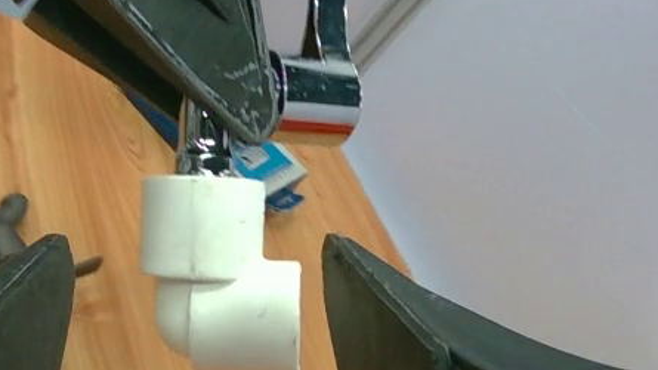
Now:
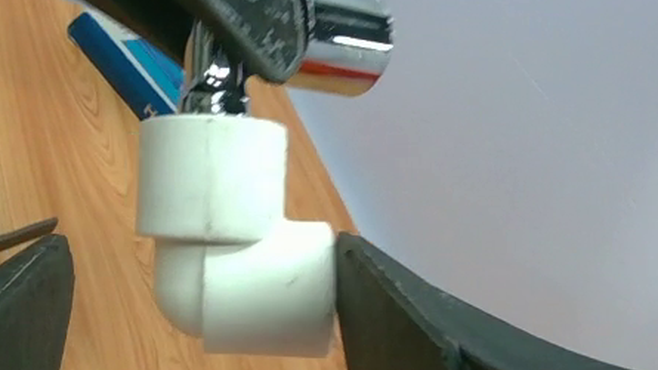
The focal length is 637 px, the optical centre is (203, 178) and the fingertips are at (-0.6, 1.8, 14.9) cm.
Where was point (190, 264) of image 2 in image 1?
[179, 299]
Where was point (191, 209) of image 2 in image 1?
[179, 253]
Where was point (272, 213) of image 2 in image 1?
[248, 256]
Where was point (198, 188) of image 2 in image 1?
[185, 236]
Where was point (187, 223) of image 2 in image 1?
[176, 265]
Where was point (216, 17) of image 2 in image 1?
[198, 94]
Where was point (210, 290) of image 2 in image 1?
[196, 321]
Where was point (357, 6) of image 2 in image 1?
[331, 70]
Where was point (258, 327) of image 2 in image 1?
[235, 352]
